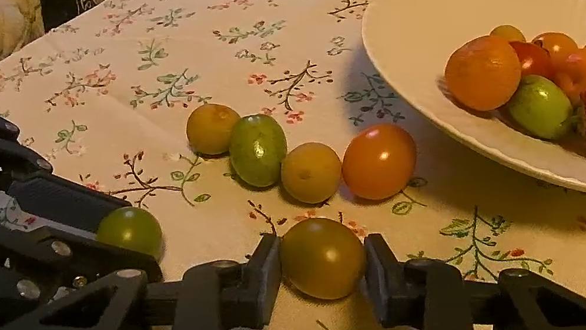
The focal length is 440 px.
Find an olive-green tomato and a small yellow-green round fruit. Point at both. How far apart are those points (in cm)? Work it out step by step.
Olive-green tomato: at (320, 253), depth ≈ 13.7 cm
Small yellow-green round fruit: at (310, 177), depth ≈ 17.9 cm
Offset across the image ≈ 2.2 cm
Depth offset = 17.9 - 13.7 = 4.2 cm
Straight-line distance = sqrt(offset across the image^2 + depth offset^2) = sqrt(2.2^2 + 4.2^2) = 4.7 cm
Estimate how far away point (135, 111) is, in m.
0.245
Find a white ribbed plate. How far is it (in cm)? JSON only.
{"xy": [418, 20], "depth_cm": 24.8}
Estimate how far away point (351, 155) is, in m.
0.184
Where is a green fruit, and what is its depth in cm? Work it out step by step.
Location: (258, 139)
Opposite edges: (253, 186), (263, 114)
Span in the image = sqrt((263 - 253)^2 + (186 - 114)^2) = 73 px
True span ≈ 3.3 cm
Depth = focal length * true span / span in the image = 440 * 3.3 / 73 = 19.9 cm
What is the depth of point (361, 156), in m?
0.182
